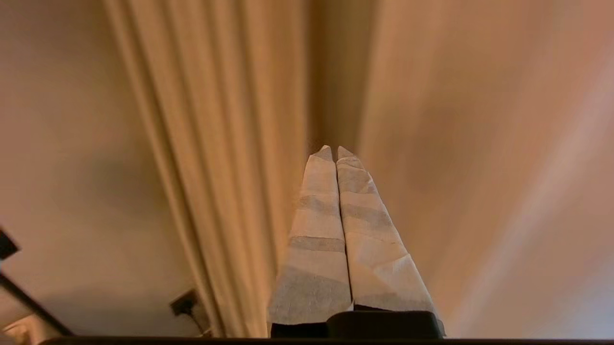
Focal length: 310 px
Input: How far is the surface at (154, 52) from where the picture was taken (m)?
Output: 0.496 m
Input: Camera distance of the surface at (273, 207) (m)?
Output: 0.574 m
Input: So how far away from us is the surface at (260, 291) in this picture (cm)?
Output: 75.2 cm
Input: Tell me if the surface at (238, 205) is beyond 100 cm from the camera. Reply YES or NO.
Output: NO
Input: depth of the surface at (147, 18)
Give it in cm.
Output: 45.8 cm
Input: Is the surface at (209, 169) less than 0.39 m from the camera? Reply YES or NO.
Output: NO
